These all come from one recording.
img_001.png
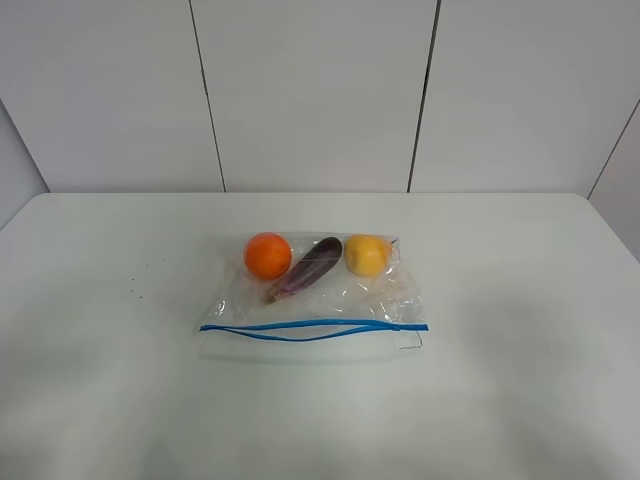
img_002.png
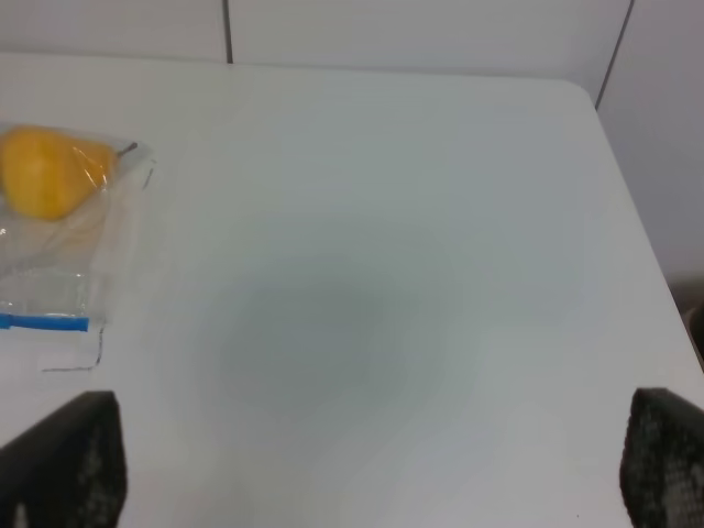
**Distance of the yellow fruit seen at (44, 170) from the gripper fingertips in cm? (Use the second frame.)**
44.8cm

